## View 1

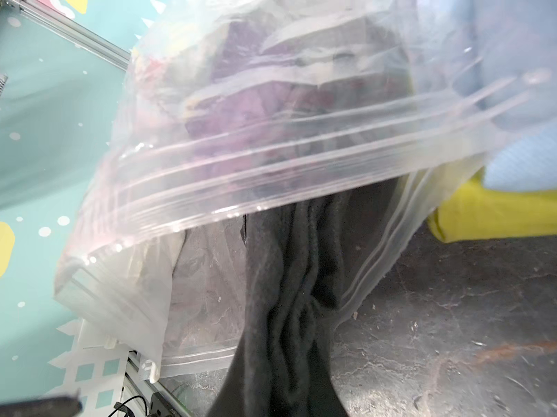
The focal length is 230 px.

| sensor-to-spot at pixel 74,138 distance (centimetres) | 57 |
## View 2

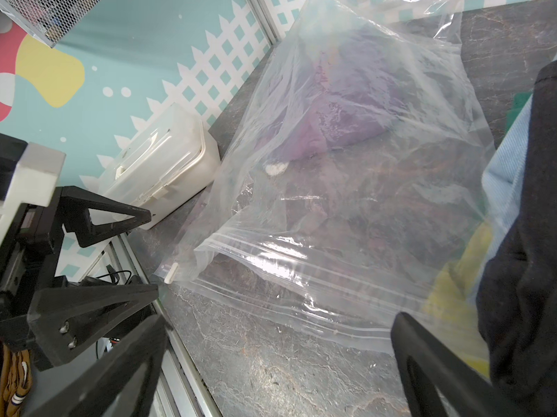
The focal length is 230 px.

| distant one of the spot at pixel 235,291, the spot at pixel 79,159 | spot at pixel 79,159 |
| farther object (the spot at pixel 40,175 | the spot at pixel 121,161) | spot at pixel 121,161 |
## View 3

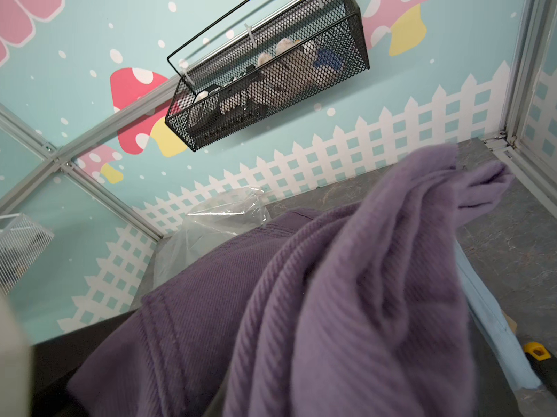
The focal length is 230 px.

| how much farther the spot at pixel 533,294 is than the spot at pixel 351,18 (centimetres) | 5 |
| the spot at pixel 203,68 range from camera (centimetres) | 51 |
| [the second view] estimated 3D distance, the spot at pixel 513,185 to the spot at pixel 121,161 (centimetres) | 65 |
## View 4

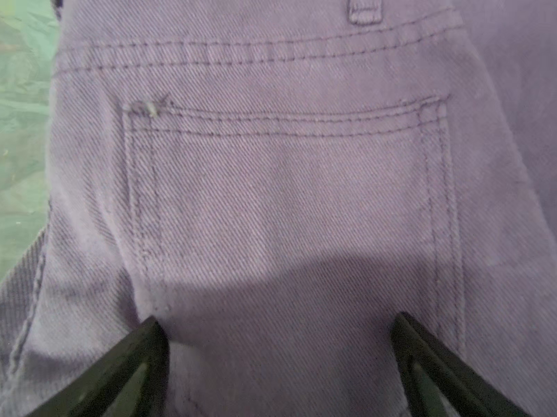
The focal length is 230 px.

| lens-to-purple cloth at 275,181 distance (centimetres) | 9 |
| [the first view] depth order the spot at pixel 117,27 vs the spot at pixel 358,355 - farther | spot at pixel 117,27 |
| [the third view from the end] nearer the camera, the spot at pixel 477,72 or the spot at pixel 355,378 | spot at pixel 355,378 |
